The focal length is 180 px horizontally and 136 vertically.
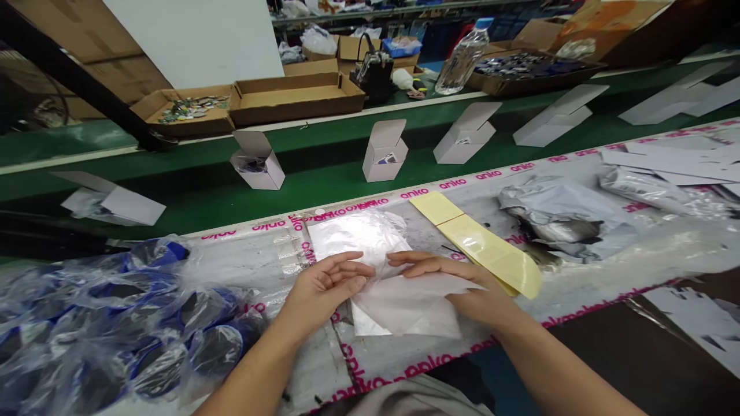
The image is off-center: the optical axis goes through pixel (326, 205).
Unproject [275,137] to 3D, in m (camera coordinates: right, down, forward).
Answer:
(-0.153, -0.274, 0.547)

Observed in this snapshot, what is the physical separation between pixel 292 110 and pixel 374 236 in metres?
0.56

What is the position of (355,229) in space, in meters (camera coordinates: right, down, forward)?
(0.054, 0.058, 0.329)

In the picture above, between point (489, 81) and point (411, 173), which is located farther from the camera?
point (489, 81)

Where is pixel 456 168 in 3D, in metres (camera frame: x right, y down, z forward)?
(0.333, -0.128, 0.460)

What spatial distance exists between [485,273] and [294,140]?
552 millimetres

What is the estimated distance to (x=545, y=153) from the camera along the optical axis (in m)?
0.52

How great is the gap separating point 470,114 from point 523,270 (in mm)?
389

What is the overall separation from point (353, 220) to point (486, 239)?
0.23 meters

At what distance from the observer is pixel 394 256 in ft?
0.84

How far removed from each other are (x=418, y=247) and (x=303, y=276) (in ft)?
0.69

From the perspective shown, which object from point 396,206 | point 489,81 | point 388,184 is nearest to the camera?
point 396,206

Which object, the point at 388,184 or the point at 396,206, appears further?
the point at 388,184

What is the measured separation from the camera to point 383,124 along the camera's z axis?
1.083 feet

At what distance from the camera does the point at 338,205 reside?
375 mm

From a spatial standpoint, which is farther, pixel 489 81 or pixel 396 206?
pixel 489 81

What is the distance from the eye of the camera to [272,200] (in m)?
0.43

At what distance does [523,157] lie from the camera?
0.51 m

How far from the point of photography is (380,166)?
0.36 m

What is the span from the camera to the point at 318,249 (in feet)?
1.04

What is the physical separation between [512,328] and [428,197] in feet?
0.88

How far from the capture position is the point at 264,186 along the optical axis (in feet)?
1.32

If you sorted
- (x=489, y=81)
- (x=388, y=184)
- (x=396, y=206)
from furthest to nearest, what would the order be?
(x=489, y=81), (x=388, y=184), (x=396, y=206)
